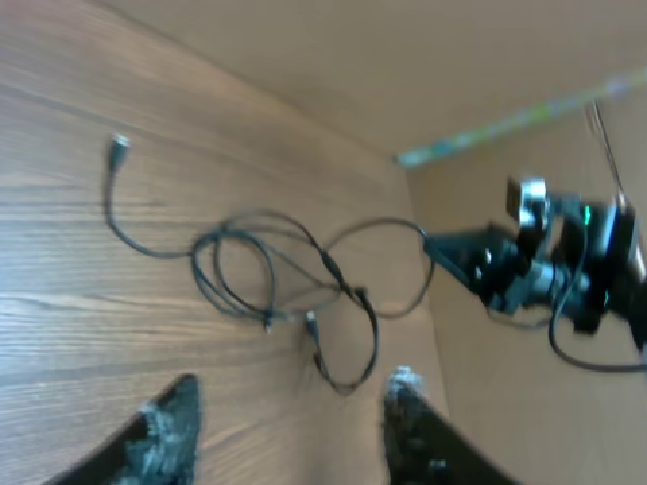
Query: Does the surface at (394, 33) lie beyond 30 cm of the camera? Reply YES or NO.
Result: YES
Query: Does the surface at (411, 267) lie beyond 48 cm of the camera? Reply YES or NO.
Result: YES
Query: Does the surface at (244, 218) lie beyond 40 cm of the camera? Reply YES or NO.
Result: YES
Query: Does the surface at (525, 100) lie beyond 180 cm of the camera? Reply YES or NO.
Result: NO
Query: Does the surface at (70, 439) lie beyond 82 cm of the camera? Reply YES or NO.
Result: NO
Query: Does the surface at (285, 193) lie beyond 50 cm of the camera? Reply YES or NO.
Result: YES
